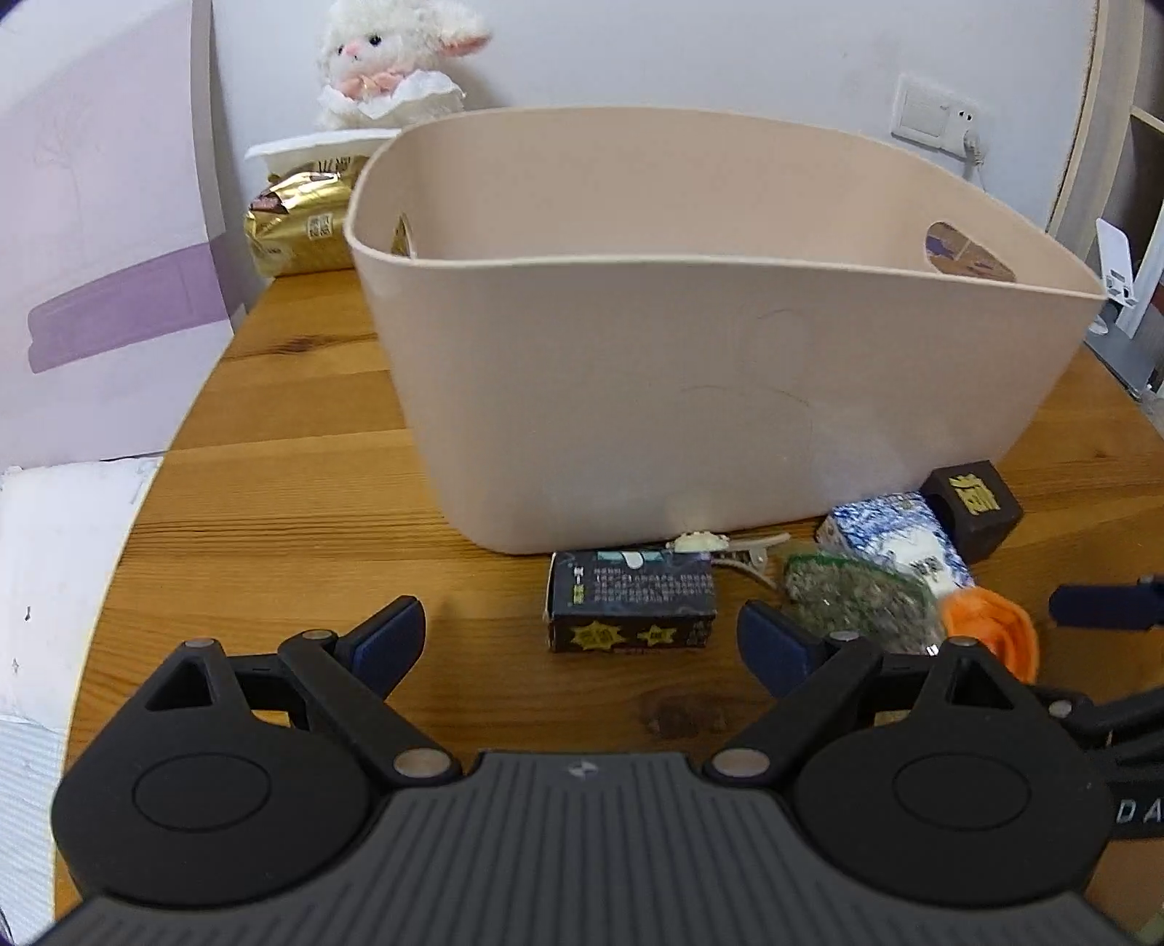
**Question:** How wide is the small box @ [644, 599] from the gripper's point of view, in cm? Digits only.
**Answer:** 3.1

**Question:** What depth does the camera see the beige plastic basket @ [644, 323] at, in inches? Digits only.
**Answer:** 4.4

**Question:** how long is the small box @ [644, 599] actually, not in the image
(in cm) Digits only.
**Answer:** 5.0

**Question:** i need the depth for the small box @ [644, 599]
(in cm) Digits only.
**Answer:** 15.8

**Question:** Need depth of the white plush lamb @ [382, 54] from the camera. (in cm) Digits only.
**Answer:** 32.8

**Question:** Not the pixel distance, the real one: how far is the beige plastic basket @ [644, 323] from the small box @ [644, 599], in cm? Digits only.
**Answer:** 8.3

